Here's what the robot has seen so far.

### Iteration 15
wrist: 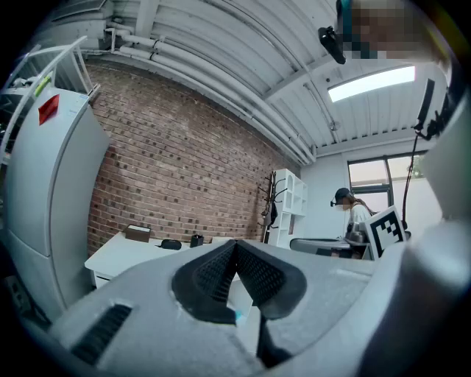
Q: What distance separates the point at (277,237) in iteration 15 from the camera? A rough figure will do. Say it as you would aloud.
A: one hundred forty centimetres
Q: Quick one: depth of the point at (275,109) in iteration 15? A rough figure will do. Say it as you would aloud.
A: one hundred sixty-one centimetres

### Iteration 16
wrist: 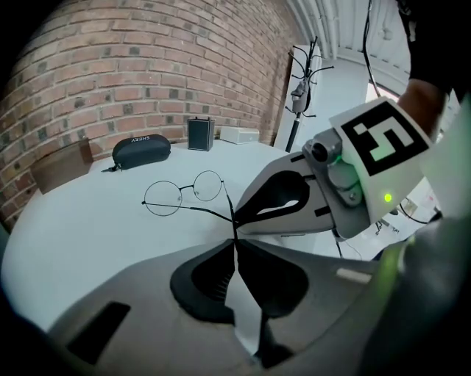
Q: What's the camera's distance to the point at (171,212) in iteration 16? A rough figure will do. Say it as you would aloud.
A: sixteen centimetres
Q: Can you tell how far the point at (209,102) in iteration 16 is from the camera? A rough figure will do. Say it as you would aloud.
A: fifty-two centimetres
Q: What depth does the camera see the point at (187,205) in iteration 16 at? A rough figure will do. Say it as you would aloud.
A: eighteen centimetres
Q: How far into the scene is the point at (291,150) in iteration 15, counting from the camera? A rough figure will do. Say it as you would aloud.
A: two hundred fourteen centimetres
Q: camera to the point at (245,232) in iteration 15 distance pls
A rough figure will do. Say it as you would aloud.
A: one hundred forty-nine centimetres
